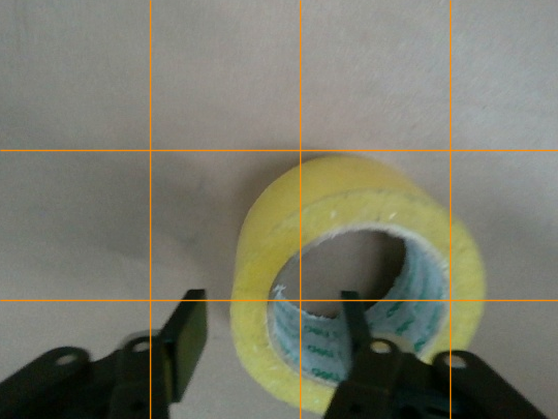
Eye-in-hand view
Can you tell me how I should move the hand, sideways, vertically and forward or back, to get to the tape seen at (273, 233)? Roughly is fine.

0 centimeters right, then 4 centimeters up, then 1 centimeter back

